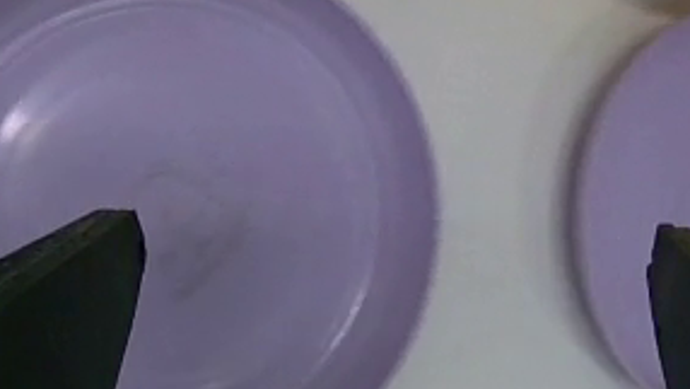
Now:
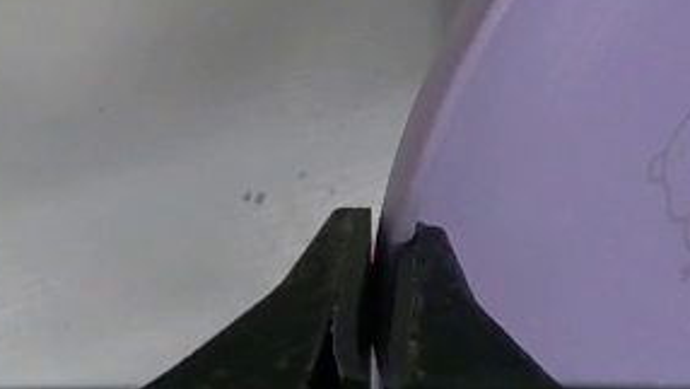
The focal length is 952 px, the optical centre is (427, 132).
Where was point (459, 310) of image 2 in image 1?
on the gripper
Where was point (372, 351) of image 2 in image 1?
on the gripper
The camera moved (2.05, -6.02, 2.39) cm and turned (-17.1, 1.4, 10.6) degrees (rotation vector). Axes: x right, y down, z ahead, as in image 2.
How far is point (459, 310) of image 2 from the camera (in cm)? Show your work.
Match in image 1: it moves with the camera, so can't triangulate
Depth by eye ≈ 10.2 cm
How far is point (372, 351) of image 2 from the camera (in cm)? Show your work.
Match in image 1: it moves with the camera, so can't triangulate
Depth by eye ≈ 11.3 cm
